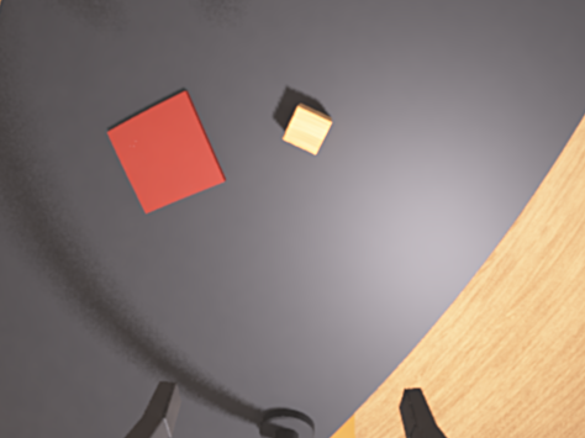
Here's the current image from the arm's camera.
In this image, is the block @ x=307, y=128 less than 20 in from the tips of the fingers? Answer yes or no.

Yes.

I need to center on the spot at pixel x=422, y=3. Shift left or right?

Right.

Is the tile @ x=167, y=153 leftward or rightward of the gripper?

Left.

What planar move lines the claw up with the spot at pixel x=161, y=6, no forward motion? In inches, please.

Left 5.6 in / up 7.5 in.

The spot at pixel x=286, y=24 sideways from the fingers: how far? In inches, please.

Left 0.3 in.

How much farther forward along the tool axis is the spot at pixel x=286, y=24 than the fingertips? In inches, please.

12.5 in.

How much do I need to move up or down, in my own frame, to center the gripper on the tile @ x=167, y=153? In inches, please.

Up 1.0 in.

